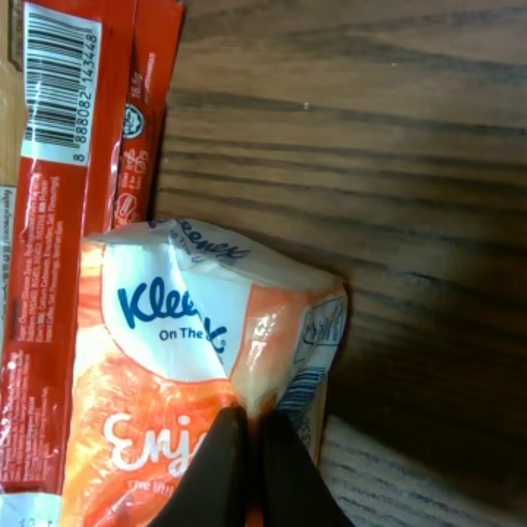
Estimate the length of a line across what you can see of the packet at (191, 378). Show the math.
True size ≈ 5.3 cm
Endpoints: (74, 368), (324, 390)
Apparent size = √((324 − 74)² + (390 − 368)²) = 251 px
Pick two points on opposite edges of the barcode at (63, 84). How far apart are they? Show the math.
True size ≈ 1.5 cm
Endpoints: (25, 83), (95, 85)
Apparent size = √((95 − 25)² + (85 − 83)²) = 70 px
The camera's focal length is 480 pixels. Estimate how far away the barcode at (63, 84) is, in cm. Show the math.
Distance = focal length × true size ÷ apparent size = 480 × 1.5 ÷ 70 = 10.3 cm
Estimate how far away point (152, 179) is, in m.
0.121
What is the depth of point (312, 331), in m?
0.091
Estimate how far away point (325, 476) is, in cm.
10.7
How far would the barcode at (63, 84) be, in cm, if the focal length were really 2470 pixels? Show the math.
Distance = focal length × true size ÷ apparent size = 2470 × 1.5 ÷ 70 = 52.9 cm
